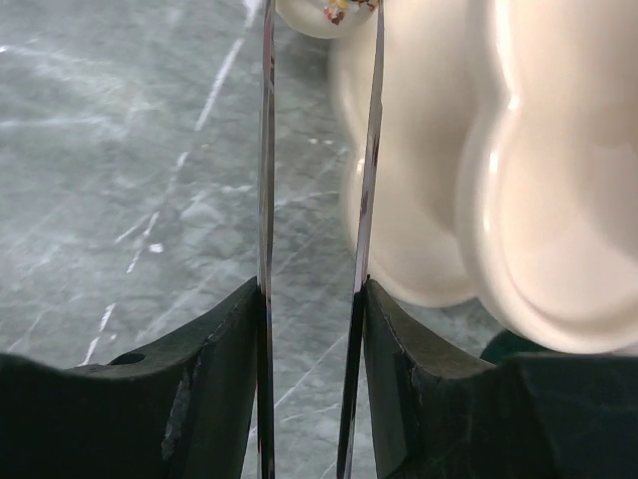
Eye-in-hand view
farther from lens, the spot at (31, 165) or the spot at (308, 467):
spot at (308, 467)
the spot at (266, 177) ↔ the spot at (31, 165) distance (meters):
0.130
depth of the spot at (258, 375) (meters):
0.127
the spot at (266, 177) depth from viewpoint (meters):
0.259
